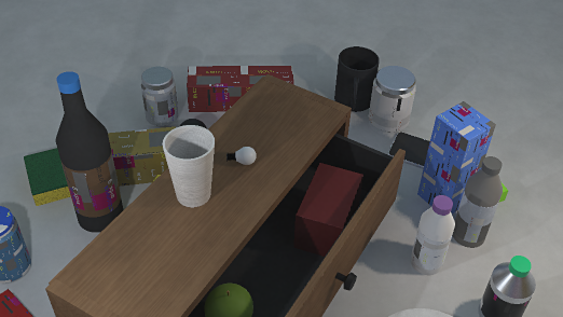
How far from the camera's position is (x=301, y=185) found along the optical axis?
3.982ft

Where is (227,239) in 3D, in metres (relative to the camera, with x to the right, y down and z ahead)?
(-0.075, 0.113, 0.946)

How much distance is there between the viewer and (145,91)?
1.284 meters

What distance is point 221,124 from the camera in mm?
1113

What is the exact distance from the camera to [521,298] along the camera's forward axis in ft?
3.170

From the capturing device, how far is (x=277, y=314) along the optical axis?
102.8 cm

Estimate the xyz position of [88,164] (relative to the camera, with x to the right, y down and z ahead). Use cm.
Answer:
(-29.2, 0.8, 104.5)

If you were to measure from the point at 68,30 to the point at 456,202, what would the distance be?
3.163ft

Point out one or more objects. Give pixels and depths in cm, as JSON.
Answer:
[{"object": "box", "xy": [227, 84], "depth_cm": 133.8}, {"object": "bottle", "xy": [507, 294], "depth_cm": 96.9}]

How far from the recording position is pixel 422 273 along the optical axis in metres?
1.106

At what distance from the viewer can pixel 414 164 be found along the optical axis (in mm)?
1278

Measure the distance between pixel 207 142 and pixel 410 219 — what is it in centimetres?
42.9

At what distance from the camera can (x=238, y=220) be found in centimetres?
97.1
